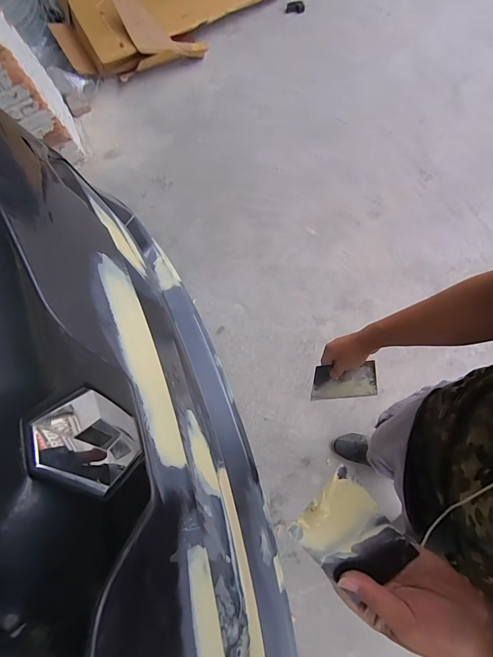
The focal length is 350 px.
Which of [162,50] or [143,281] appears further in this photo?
[162,50]

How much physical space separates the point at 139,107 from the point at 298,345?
1.499 metres

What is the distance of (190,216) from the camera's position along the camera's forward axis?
64.56 inches

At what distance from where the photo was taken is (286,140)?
1693 millimetres

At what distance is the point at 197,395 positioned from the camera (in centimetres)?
71.0

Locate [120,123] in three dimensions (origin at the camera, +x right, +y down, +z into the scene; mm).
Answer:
(-650, -1057, 1778)

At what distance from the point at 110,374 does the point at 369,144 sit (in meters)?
1.743

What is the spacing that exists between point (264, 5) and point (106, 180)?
138.5 centimetres

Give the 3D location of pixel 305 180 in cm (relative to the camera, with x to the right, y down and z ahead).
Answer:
(27.6, -69.3, 162.0)

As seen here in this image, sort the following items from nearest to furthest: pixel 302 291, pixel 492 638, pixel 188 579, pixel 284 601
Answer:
pixel 492 638, pixel 188 579, pixel 284 601, pixel 302 291

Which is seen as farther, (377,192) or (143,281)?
(377,192)

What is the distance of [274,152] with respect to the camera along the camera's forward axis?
167.4 centimetres

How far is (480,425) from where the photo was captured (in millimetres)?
388

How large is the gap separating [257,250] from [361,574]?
52.73 inches

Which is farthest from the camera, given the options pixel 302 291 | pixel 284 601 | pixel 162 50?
pixel 162 50

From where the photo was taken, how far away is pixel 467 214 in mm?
1490

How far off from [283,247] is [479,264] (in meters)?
0.791

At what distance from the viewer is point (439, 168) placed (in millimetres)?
1577

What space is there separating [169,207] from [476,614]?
1.702 meters

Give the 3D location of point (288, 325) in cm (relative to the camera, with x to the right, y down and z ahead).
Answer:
(17.7, -1.2, 144.0)

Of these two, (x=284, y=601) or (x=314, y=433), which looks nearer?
(x=284, y=601)

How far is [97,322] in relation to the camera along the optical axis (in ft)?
1.284

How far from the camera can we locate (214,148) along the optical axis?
1720 mm
